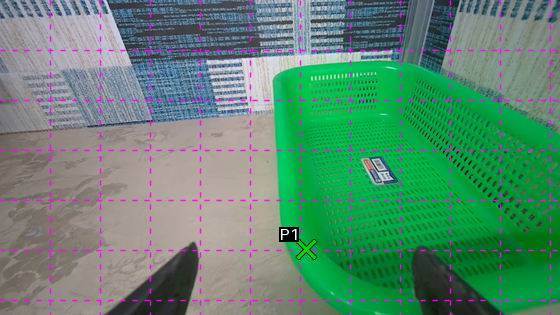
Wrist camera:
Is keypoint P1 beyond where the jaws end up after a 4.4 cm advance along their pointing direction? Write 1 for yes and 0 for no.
0
